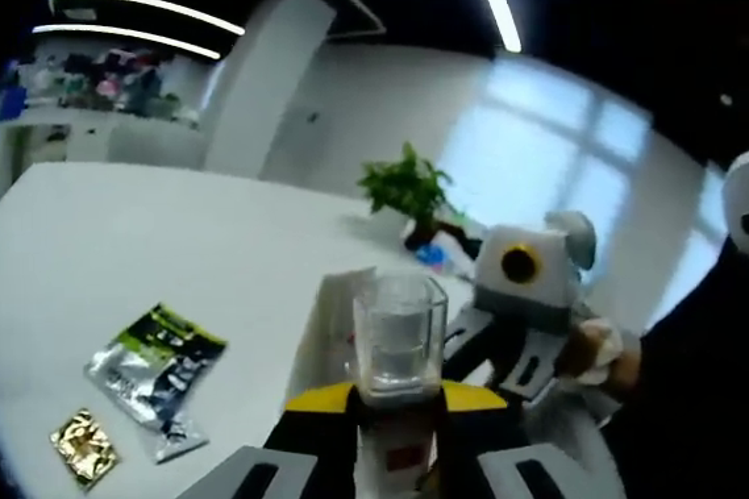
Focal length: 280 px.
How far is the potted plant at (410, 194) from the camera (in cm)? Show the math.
Actual span ≈ 35.2 cm
Opposite edges: (378, 162), (439, 223)
Span in pixels = √((439 - 378)² + (223 - 162)²) = 86 px
Depth = focal length × actual span / span in pixels = 280 × 35.2 / 86 = 114.6 cm
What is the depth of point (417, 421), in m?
0.096
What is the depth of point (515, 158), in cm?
208.6
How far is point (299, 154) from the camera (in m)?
2.990
